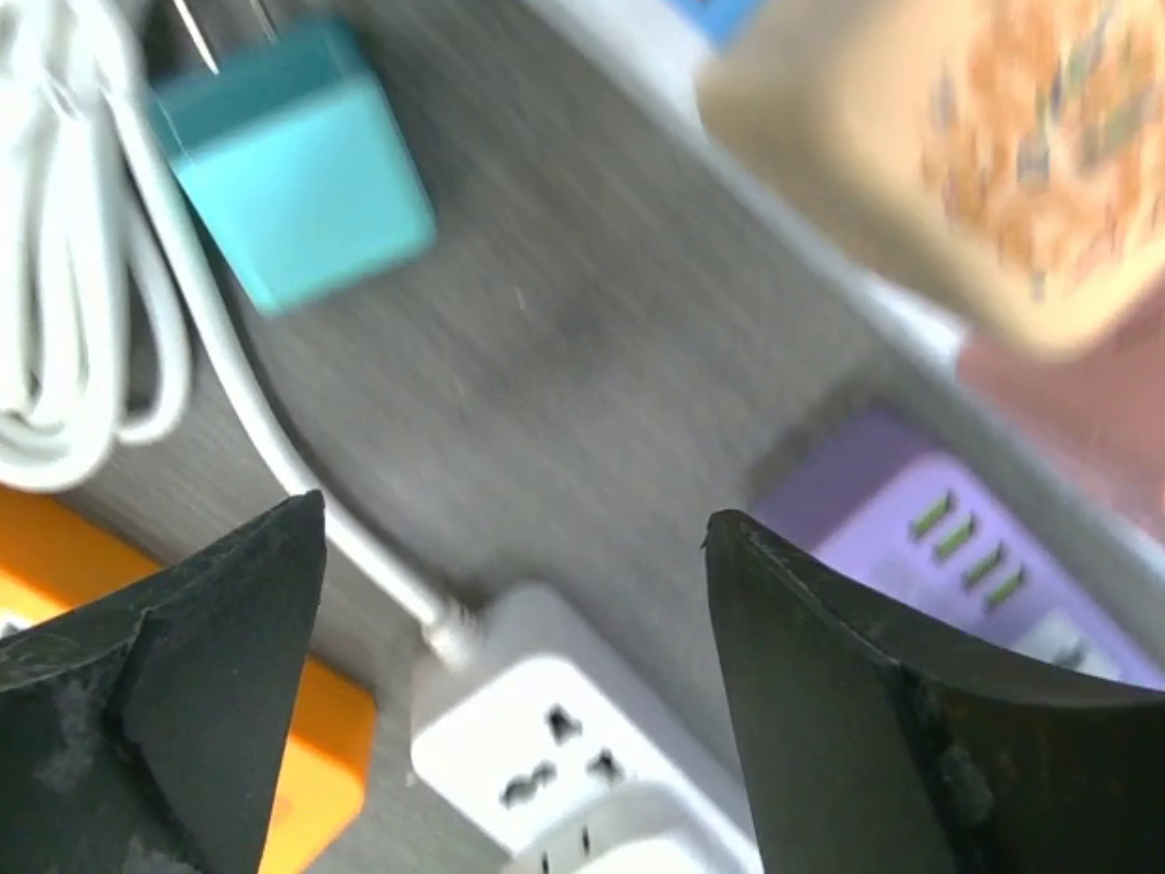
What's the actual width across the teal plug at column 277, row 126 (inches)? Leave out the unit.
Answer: 1.6
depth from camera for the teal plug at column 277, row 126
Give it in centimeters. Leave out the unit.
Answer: 14.5
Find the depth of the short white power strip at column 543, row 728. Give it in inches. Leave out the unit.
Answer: 7.8
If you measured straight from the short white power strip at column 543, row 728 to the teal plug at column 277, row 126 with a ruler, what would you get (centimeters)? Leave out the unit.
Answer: 14.7
